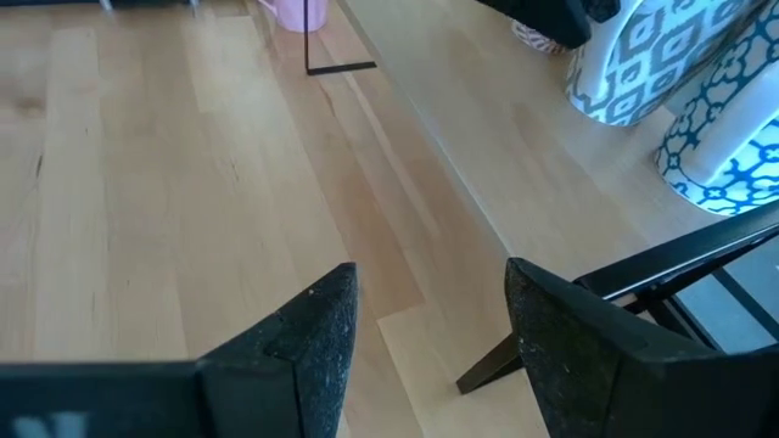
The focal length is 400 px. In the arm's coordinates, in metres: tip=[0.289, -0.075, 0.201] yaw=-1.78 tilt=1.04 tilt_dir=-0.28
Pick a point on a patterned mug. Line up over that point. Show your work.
Patterned mug: pixel (718, 153)
Spot straight below the gripper: (368, 435)
Offset right in the image ≈ 0.172 m
Offset up in the image ≈ 0.105 m
Image right, in the arm's axes = (cos(yaw), sin(yaw)) = (cos(-1.78), sin(-1.78)) = (-0.208, -0.978)
Image up, in the arm's axes = (-sin(yaw), cos(yaw)) = (0.978, -0.208)
Move = offset right × image right + offset up × image up = 0.172 × (-0.208, -0.978) + 0.105 × (0.978, -0.208) = (0.067, -0.190) m
New position = tip + move = (0.289, -0.075) + (0.067, -0.190) = (0.356, -0.265) m
Distance to move = √(0.067² + (-0.190)²) = 0.201 m
Lined up already (within 0.02 m)? 0.201 ≥ 0.02, so no
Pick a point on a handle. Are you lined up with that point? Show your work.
Handle: pixel (750, 110)
Spot straight below the gripper: (368, 435)
Offset right in the image ≈ 0.167 m
Offset up in the image ≈ 0.106 m
Image right, in the arm's axes = (cos(yaw), sin(yaw)) = (cos(-1.78), sin(-1.78)) = (-0.208, -0.978)
Image up, in the arm's axes = (-sin(yaw), cos(yaw)) = (0.978, -0.208)
Move = offset right × image right + offset up × image up = 0.167 × (-0.208, -0.978) + 0.106 × (0.978, -0.208) = (0.069, -0.185) m
New position = tip + move = (0.289, -0.075) + (0.069, -0.185) = (0.358, -0.260) m
Distance to move = √(0.069² + (-0.185)²) = 0.197 m
Lined up (within 0.02 m)? 0.197 ≥ 0.02, so no
